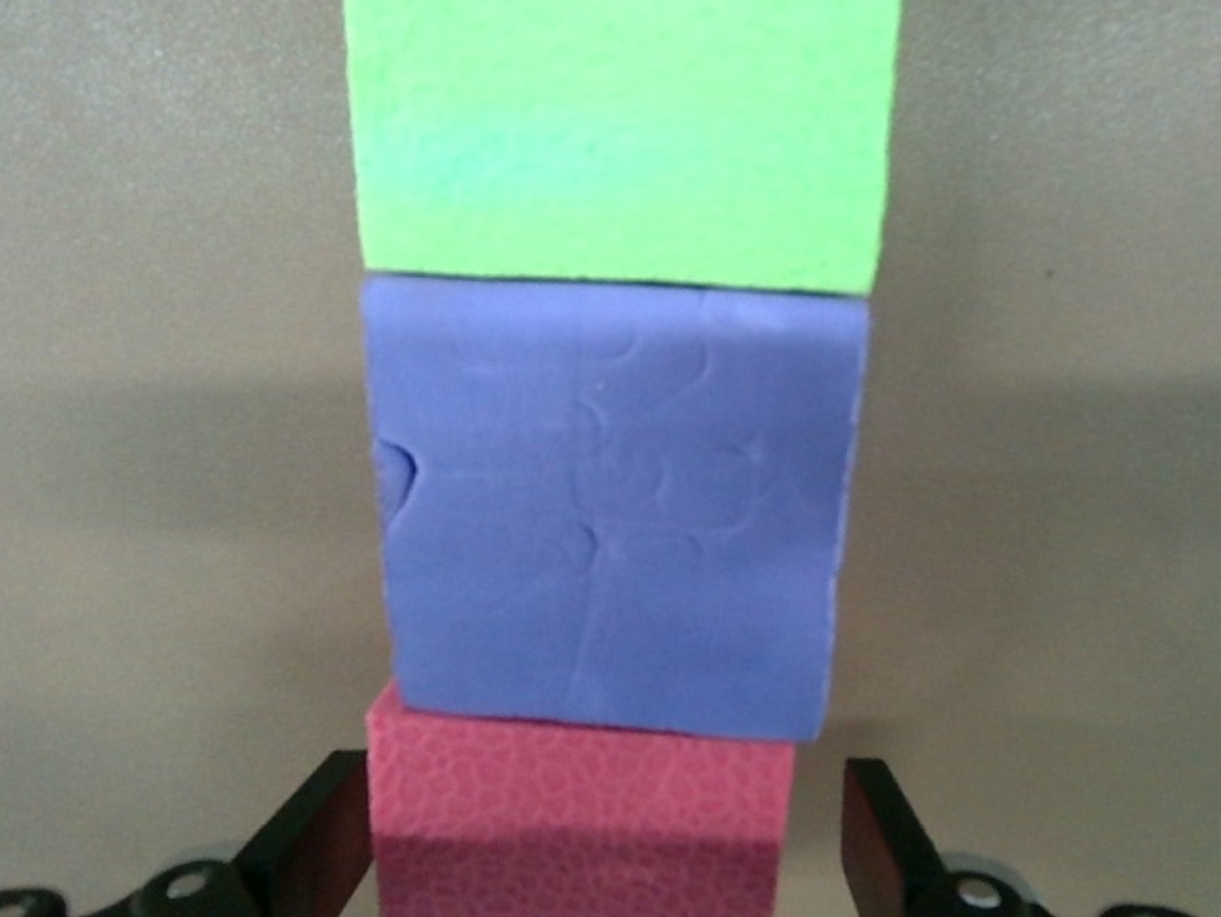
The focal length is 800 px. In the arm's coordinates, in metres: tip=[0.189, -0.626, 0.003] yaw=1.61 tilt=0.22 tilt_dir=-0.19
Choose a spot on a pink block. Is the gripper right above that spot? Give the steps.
Pink block: pixel (545, 852)
Going straight down, the gripper lands at: (610, 797)
Gap right in the image ≈ -0.005 m
Gap up in the image ≈ 0.021 m (as if seen from straight overhead; perspective puts the point's pixel below the landing spot)
Image right, in the arm's axes = (cos(yaw), sin(yaw)) = (cos(1.61), sin(1.61)) = (-0.039, 0.999)
Image up, in the arm's axes = (-sin(yaw), cos(yaw)) = (-0.999, -0.039)
Move = gap right × image right + gap up × image up = -0.005 × (-0.039, 0.999) + 0.021 × (-0.999, -0.039) = (-0.021, -0.006) m
Target = tip + move = (0.189, -0.626) + (-0.021, -0.006) = (0.168, -0.632) m
Length of the move = √((-0.021)² + (-0.006)²) = 0.022 m
Lined up (within 0.02 m)? 0.022 ≥ 0.02, so no
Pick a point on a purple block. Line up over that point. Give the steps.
Purple block: pixel (615, 461)
Going straight down, the gripper lands at: (610, 797)
Gap right in the image ≈ 0.008 m
Gap up in the image ≈ 0.082 m
Image right, in the arm's axes = (cos(yaw), sin(yaw)) = (cos(1.61), sin(1.61)) = (-0.039, 0.999)
Image up, in the arm's axes = (-sin(yaw), cos(yaw)) = (-0.999, -0.039)
Move = gap right × image right + gap up × image up = 0.008 × (-0.039, 0.999) + 0.082 × (-0.999, -0.039) = (-0.082, 0.005) m
Target = tip + move = (0.189, -0.626) + (-0.082, 0.005) = (0.107, -0.621) m
Length of the move = √((-0.082)² + 0.005²) = 0.082 m
Lined up to begin with (within 0.02 m)? 0.082 ≥ 0.02, so no
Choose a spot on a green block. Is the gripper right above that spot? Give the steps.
Green block: pixel (691, 138)
Going straight down, the gripper lands at: (610, 797)
Gap right in the image ≈ 0.018 m
Gap up in the image ≈ 0.119 m
Image right, in the arm's axes = (cos(yaw), sin(yaw)) = (cos(1.61), sin(1.61)) = (-0.039, 0.999)
Image up, in the arm's axes = (-sin(yaw), cos(yaw)) = (-0.999, -0.039)
Move = gap right × image right + gap up × image up = 0.018 × (-0.039, 0.999) + 0.119 × (-0.999, -0.039) = (-0.120, 0.013) m
Target = tip + move = (0.189, -0.626) + (-0.120, 0.013) = (0.069, -0.613) m
Length of the move = √((-0.120)² + 0.013²) = 0.121 m
Lined up (within 0.02 m)? 0.121 ≥ 0.02, so no
